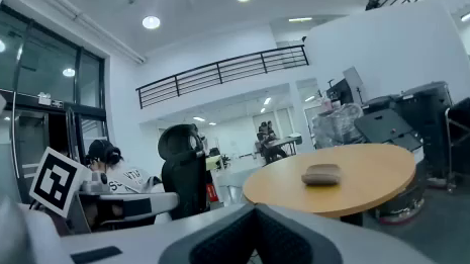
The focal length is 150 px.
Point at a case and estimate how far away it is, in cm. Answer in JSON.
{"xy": [322, 174], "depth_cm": 59.6}
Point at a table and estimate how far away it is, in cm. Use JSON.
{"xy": [379, 172], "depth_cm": 53.4}
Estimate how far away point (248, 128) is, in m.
7.39
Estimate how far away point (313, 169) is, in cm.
66.1
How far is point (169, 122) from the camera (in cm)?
568.5
